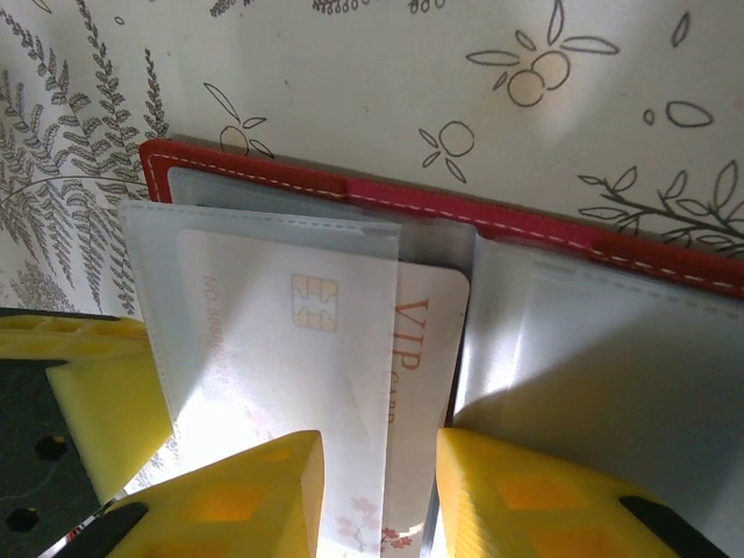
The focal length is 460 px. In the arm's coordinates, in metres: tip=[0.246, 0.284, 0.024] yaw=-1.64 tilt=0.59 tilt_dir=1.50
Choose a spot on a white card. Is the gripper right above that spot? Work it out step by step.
White card: at (349, 384)
Spot straight below the gripper: (392, 438)
Gap right in the picture ≈ -0.010 m
Gap up in the picture ≈ 0.012 m
Picture right, in the arm's axes = (cos(yaw), sin(yaw)) = (cos(-1.64), sin(-1.64)) = (-0.069, -0.998)
Picture up, in the arm's axes = (-sin(yaw), cos(yaw)) = (0.998, -0.069)
Move = gap right × picture right + gap up × picture up = -0.010 × (-0.069, -0.998) + 0.012 × (0.998, -0.069) = (0.013, 0.009) m
New position = tip + move = (0.246, 0.284) + (0.013, 0.009) = (0.259, 0.293) m
Distance to move = √(0.013² + 0.009²) = 0.016 m
Lined up (within 0.02 m)? 0.016 < 0.02, so yes
